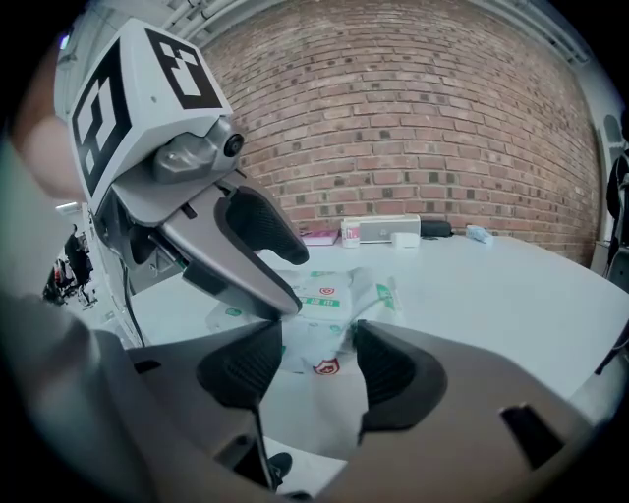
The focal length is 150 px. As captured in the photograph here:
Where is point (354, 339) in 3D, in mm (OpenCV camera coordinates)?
(26, 66, 97)

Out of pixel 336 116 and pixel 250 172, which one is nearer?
pixel 336 116

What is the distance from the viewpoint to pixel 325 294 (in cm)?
14.5

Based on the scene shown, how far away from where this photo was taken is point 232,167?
4.43 inches

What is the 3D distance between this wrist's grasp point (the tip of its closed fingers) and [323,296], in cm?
3.8

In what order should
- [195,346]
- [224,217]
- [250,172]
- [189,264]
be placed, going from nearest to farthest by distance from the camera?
1. [195,346]
2. [189,264]
3. [224,217]
4. [250,172]

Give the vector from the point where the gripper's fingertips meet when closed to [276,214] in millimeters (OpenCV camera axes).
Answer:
(-33, -86, 29)

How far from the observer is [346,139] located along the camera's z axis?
50.1 centimetres

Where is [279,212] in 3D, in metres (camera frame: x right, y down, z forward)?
(-0.038, -0.036, 0.139)

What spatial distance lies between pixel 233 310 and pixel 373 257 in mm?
305

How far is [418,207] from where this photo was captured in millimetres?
509

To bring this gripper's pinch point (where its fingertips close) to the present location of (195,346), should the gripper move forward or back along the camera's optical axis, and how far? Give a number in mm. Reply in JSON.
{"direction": "back", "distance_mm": 67}

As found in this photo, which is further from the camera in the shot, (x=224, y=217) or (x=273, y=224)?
(x=273, y=224)

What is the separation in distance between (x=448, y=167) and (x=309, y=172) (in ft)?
1.870

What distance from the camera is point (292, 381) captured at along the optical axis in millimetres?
93

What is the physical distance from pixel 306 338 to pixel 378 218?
1.547 feet

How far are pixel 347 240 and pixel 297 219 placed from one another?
31.2cm

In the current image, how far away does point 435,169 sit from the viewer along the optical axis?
44.7 centimetres

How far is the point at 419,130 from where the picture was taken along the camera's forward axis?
0.417m

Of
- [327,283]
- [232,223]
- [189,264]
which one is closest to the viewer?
[189,264]

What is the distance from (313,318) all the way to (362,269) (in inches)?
3.66

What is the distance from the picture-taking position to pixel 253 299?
3.76 inches

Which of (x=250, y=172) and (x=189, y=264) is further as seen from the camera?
(x=250, y=172)

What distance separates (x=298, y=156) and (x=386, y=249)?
511mm

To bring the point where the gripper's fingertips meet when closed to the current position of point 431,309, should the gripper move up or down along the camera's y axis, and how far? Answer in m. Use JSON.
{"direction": "down", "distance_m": 0.023}

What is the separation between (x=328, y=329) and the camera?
104mm

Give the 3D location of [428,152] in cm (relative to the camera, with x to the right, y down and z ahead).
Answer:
(42.4, -37.4, 43.4)
